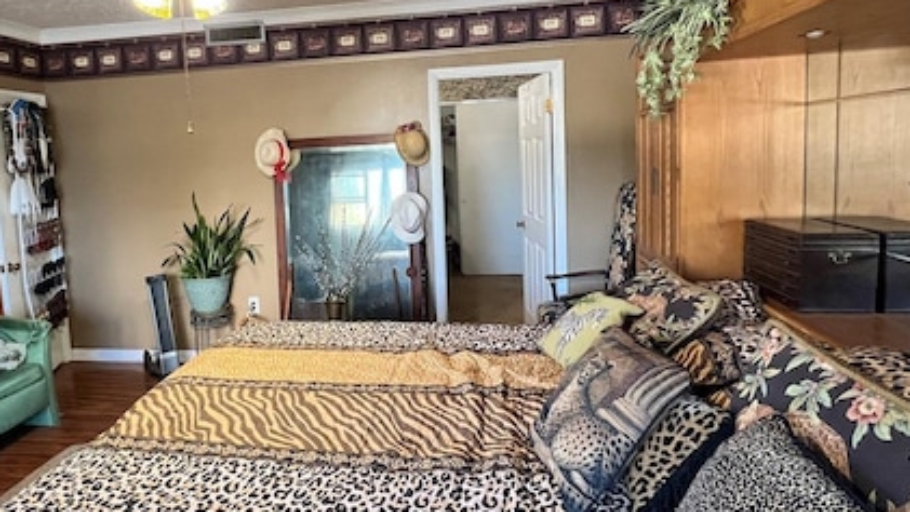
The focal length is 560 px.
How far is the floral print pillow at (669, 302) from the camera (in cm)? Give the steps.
Edges: (644, 345), (703, 285)
Physical span ≈ 27.9 cm
Span in pixels = √((703 − 644)² + (345 − 285)²) = 84 px
Depth = focal length × physical span / span in pixels = 560 × 27.9 / 84 = 186.0 cm
